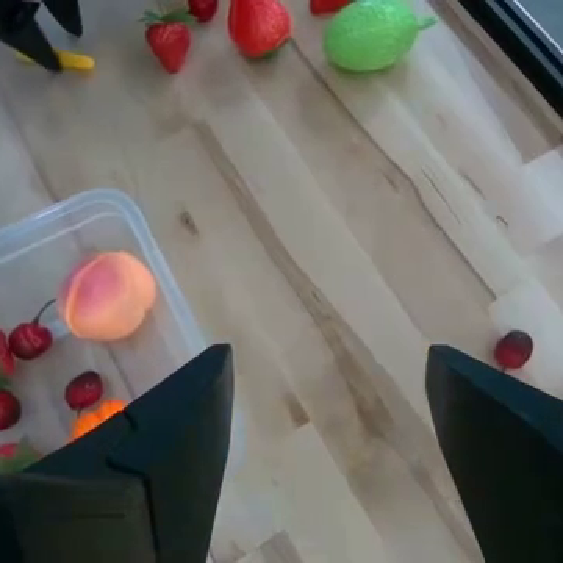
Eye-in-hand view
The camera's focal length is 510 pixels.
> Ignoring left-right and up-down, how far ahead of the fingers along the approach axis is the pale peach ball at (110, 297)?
~6.6 inches.
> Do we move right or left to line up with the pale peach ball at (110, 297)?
Left.
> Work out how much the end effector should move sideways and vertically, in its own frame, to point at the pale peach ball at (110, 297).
4.5 inches to the left / 2.1 inches down.
